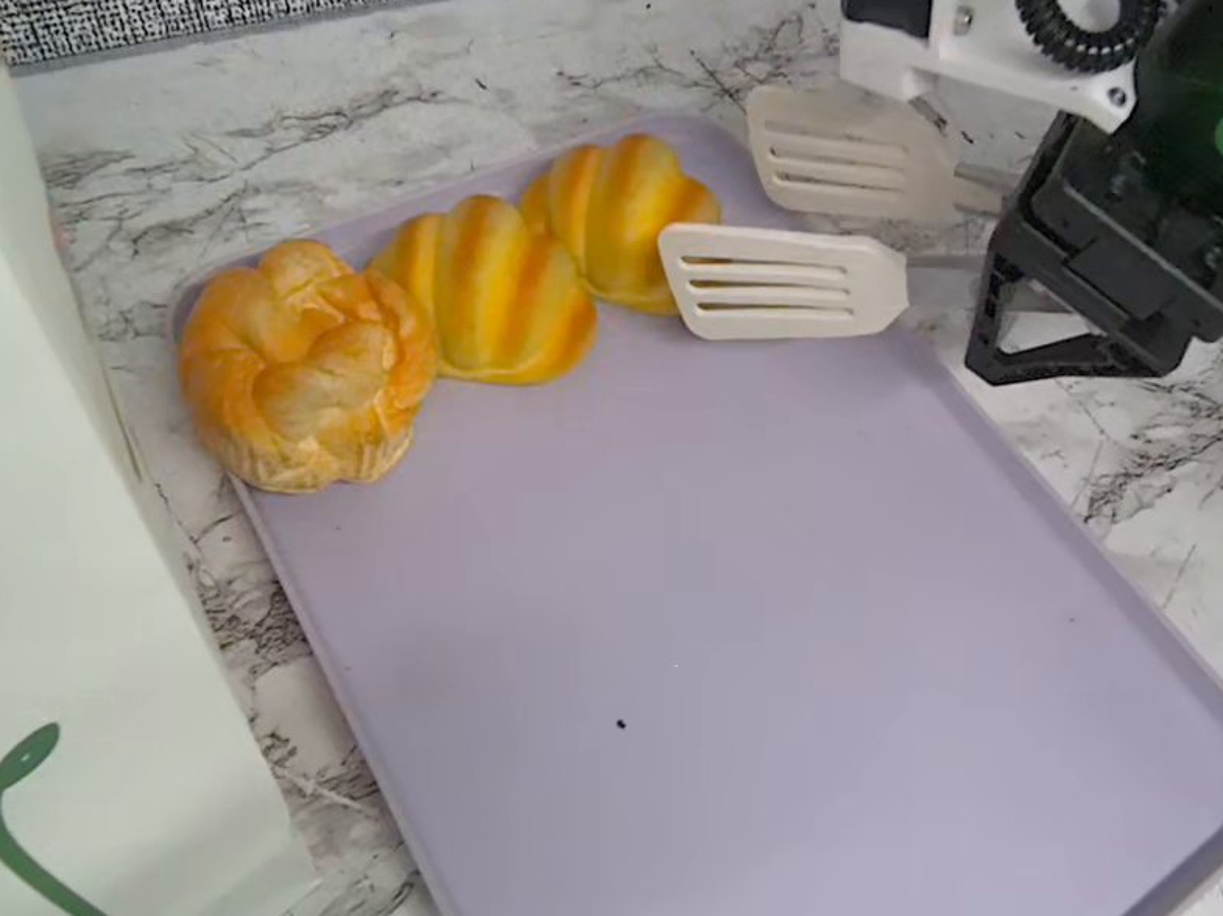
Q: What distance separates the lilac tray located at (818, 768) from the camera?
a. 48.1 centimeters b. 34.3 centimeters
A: b
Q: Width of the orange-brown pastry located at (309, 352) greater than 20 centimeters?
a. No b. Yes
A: a
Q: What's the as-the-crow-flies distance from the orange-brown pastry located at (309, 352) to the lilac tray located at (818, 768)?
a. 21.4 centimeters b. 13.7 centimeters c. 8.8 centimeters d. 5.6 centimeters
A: a
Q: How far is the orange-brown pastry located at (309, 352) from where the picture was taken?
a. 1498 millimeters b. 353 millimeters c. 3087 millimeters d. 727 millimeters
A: b
